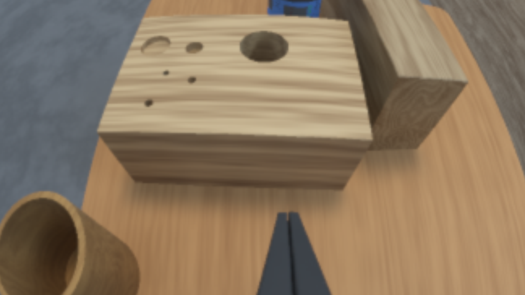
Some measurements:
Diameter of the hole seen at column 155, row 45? 24 mm
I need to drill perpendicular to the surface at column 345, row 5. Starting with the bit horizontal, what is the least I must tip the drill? 0 degrees
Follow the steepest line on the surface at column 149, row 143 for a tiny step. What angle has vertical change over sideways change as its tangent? 90 degrees
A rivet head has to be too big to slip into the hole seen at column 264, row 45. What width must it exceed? 36 mm
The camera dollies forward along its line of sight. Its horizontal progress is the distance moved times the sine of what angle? 31 degrees
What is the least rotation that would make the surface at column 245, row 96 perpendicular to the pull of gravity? 0 degrees
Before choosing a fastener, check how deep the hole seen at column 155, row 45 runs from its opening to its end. 6 mm
